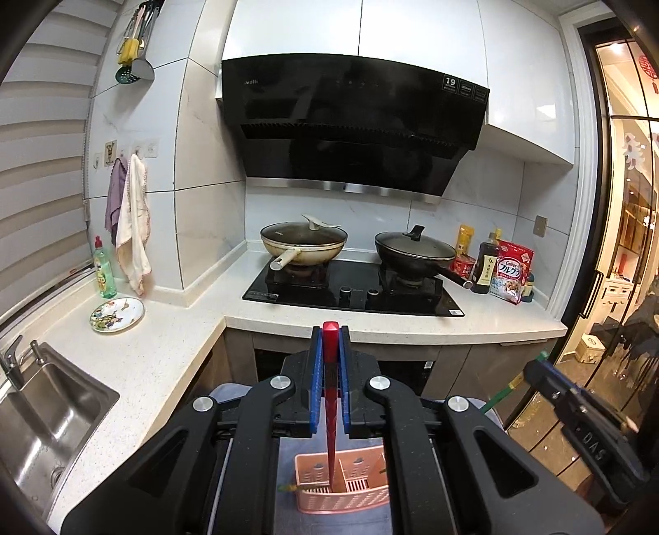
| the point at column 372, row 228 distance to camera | 1182 mm. |
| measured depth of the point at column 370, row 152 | 920 mm. |
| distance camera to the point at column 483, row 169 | 1045 mm. |
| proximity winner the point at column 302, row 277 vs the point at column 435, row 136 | The point at column 435, row 136. |
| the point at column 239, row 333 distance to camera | 717 mm. |
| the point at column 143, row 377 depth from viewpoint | 406 mm. |
